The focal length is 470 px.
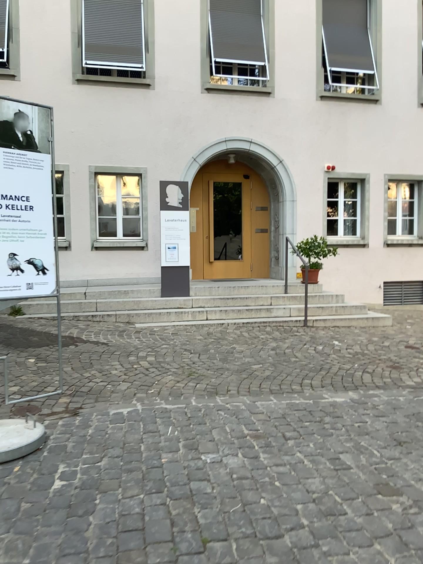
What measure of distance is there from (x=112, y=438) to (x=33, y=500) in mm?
853

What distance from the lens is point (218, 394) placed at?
14.1 feet

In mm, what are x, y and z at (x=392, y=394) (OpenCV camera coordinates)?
(1702, 1111, 4395)

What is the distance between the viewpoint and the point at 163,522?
7.11 feet

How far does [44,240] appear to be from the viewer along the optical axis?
320 centimetres

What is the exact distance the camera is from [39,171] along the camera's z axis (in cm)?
319

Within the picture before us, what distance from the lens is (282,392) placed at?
4441mm

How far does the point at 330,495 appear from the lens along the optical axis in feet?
8.07

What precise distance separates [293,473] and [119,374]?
249cm

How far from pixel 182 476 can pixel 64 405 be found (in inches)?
61.9

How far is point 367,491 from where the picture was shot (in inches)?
99.3

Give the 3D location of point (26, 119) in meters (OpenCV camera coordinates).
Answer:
(-1.23, -1.04, 3.12)

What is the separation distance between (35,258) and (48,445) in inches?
48.7

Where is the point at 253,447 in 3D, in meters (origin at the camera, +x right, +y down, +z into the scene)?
(0.28, 1.13, 3.09)

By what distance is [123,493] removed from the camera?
2.43m

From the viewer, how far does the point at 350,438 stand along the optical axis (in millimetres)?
3289
